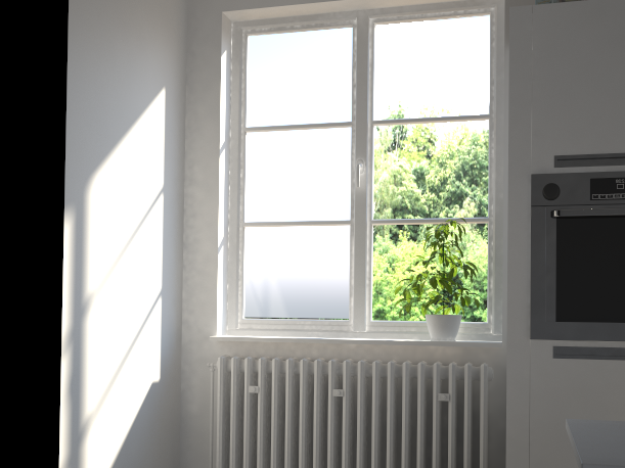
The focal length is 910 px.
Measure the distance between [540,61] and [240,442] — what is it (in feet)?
6.71

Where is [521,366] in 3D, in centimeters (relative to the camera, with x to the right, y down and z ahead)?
(76, 49, 339)

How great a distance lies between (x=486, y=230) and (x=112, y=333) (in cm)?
964

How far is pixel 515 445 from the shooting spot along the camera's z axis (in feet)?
11.1

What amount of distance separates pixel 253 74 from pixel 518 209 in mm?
1632

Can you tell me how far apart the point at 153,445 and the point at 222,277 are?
34.2 inches

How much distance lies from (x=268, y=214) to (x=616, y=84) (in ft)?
5.54

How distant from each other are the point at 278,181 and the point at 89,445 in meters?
1.66

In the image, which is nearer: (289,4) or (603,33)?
(603,33)

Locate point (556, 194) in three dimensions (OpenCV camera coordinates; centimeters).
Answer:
(88, -14, 339)

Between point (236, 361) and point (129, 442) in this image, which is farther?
point (236, 361)

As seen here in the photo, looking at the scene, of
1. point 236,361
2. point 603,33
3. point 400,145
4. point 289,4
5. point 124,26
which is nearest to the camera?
point 603,33

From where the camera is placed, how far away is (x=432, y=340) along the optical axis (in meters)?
3.96

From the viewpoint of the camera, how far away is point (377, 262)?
12.4m

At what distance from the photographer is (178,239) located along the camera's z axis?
423 cm

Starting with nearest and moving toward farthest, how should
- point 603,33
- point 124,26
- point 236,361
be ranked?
point 603,33, point 124,26, point 236,361

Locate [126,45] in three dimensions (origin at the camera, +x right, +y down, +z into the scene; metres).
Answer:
(-0.76, -0.77, 3.71)

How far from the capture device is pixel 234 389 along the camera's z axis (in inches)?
158

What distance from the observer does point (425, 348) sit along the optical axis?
3.99 metres

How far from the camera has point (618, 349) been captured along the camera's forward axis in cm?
332

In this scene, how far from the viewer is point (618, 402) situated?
3306 mm

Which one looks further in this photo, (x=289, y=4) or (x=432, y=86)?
(x=432, y=86)

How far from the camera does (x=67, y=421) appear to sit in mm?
3146
